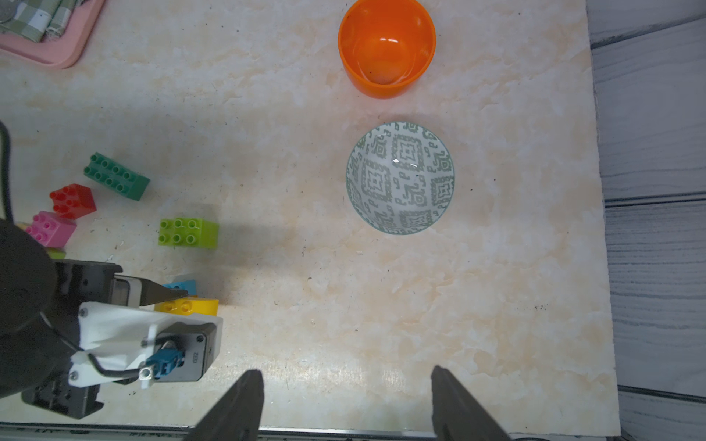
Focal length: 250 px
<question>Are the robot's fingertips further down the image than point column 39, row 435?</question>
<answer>No.</answer>
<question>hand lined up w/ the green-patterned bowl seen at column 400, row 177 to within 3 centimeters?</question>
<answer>No.</answer>
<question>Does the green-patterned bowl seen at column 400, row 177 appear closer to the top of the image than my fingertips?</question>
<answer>Yes.</answer>
